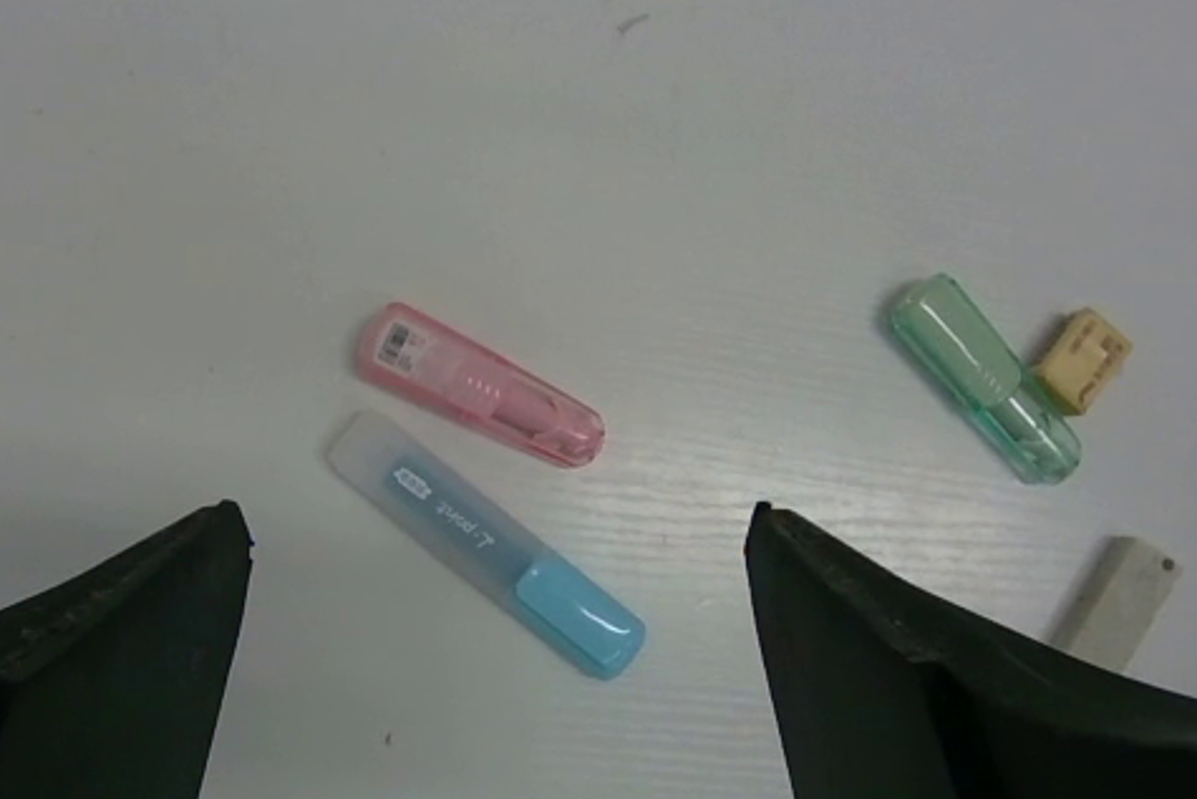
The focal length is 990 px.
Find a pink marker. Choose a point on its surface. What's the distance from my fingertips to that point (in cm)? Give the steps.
Where the fingertips would meet: at (493, 530), depth ≈ 14.9 cm
Pink marker: at (409, 354), depth ≈ 32.0 cm
Ahead = object depth − fingertip depth = 32.0 − 14.9 = 17.1 cm
Right of the fingertips ≈ -3.5 cm
Down from the fingertips ≈ -3.6 cm
Distance = √(ahead² + right² + down²) = √(17.1² + (-3.5)² + (-3.6)²) = 17.8 cm
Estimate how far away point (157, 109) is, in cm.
33.4
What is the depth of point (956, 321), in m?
0.34
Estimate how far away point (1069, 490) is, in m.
0.35
